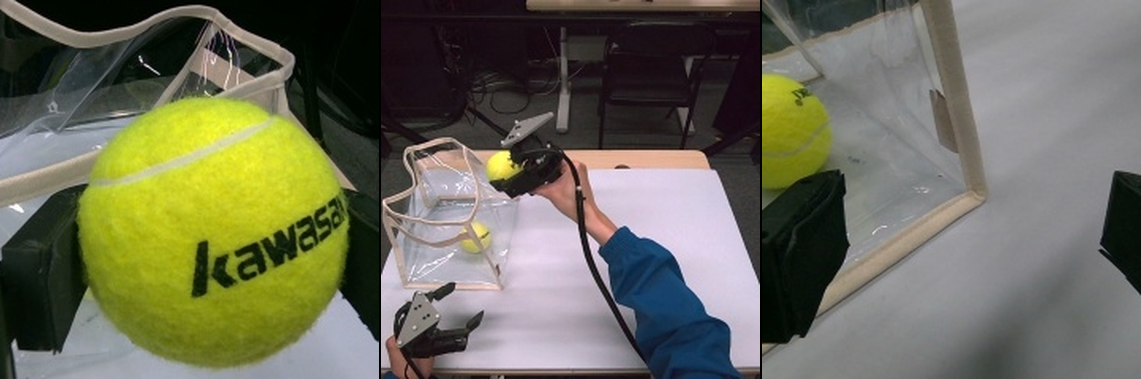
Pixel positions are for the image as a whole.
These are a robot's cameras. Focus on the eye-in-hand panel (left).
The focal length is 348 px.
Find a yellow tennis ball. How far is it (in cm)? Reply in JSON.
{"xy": [215, 236], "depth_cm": 6.7}
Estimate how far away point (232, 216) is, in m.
0.067
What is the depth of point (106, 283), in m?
0.076
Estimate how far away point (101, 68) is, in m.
0.295
